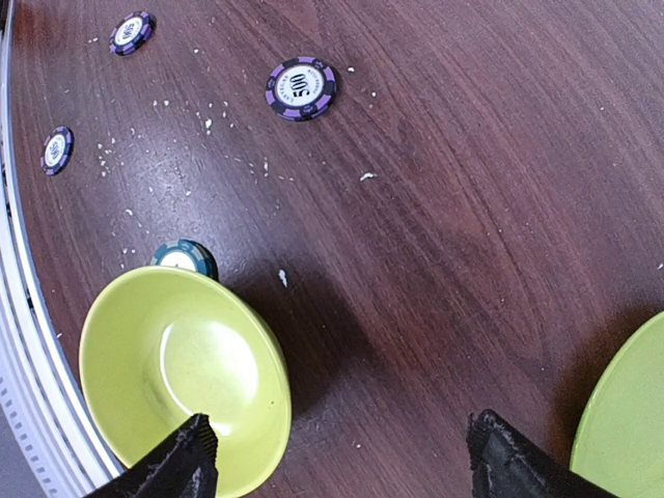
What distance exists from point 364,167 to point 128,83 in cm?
18.6

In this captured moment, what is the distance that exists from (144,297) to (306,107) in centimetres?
12.9

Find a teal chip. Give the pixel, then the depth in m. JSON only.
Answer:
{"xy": [185, 256], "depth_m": 0.184}

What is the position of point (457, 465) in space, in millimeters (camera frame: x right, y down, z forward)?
(67, 122, 163)

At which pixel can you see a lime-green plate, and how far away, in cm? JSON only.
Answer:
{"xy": [623, 415], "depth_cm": 14.8}

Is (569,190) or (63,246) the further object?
(63,246)

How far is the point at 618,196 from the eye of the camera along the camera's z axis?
16.3 cm

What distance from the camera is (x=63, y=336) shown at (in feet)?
0.650

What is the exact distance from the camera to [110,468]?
0.186 metres

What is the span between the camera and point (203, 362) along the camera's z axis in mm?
174

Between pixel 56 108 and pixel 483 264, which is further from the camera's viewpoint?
pixel 56 108

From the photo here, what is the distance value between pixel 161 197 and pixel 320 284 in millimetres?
111

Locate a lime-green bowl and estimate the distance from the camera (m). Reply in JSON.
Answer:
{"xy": [176, 374], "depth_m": 0.175}

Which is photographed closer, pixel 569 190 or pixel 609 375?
pixel 609 375

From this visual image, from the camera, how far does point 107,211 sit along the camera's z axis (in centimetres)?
20.0

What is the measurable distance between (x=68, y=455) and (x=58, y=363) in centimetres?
8.1

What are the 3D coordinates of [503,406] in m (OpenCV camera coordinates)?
(0.091, 0.087, 0.163)

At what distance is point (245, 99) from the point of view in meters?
0.193

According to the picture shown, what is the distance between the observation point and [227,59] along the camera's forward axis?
197mm

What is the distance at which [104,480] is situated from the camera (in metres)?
0.186
